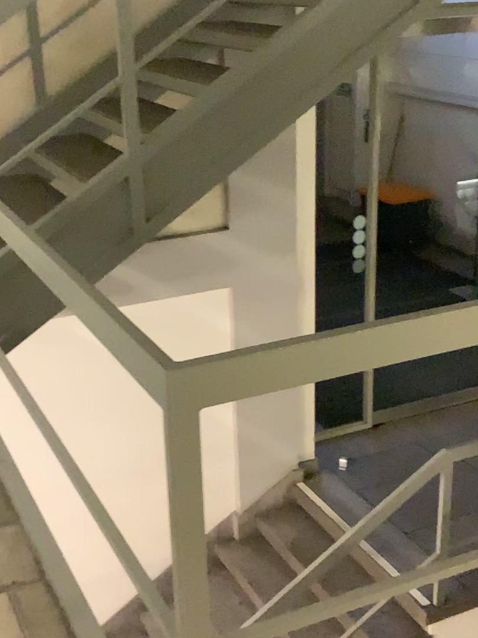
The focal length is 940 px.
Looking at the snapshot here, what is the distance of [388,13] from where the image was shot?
12.7ft

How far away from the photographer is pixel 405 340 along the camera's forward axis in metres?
1.73

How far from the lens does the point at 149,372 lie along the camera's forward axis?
1606 mm

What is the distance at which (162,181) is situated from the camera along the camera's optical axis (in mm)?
3651

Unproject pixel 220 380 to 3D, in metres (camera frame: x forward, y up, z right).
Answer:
(1.55, -0.10, -0.03)

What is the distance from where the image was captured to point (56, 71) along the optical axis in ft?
16.3

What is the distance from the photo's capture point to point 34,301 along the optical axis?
365cm

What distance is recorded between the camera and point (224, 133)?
371 centimetres

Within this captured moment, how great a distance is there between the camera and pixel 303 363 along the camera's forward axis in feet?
5.25

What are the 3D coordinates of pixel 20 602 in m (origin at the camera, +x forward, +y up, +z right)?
(2.36, -0.70, -0.54)

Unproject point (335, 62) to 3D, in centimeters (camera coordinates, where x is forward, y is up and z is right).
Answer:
(384, 105, 39)

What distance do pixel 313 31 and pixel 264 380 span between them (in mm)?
2554

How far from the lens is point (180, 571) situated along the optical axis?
1633 mm
